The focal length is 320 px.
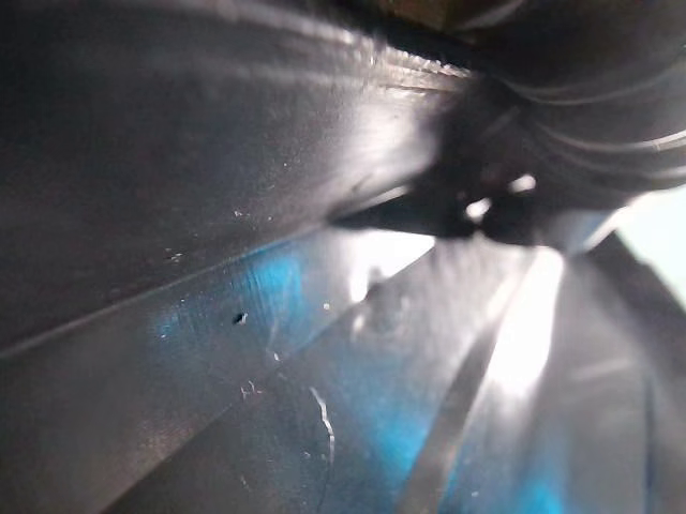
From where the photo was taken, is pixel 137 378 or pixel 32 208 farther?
pixel 137 378

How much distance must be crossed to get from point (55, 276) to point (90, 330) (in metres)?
0.015

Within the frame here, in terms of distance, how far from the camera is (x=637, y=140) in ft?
0.214

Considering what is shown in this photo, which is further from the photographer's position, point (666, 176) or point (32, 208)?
point (666, 176)

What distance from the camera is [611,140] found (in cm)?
6.8

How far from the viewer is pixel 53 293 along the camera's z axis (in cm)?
4.5

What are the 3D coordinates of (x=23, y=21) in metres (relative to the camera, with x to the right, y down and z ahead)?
(-0.022, -0.016, 0.021)

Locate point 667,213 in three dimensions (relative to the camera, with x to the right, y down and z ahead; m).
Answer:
(0.156, -0.026, 0.159)

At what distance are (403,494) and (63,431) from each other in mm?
67

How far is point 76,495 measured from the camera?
0.143ft

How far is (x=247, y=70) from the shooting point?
3.4cm

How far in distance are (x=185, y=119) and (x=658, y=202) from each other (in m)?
0.213

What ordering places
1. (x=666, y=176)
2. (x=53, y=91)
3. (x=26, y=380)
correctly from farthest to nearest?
1. (x=666, y=176)
2. (x=26, y=380)
3. (x=53, y=91)

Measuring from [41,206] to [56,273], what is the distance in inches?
0.55

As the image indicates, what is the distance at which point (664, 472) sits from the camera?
4.02 inches

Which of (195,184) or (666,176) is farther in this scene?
(666,176)

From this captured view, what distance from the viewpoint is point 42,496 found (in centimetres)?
4.2

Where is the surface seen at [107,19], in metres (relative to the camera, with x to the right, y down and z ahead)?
(-0.018, -0.018, 0.024)

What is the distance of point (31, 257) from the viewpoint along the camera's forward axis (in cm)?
3.8

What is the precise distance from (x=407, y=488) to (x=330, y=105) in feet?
0.271

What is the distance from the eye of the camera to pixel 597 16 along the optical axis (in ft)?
0.267

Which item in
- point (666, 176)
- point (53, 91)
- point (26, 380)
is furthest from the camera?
point (666, 176)

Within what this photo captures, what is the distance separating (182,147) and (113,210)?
0.012m
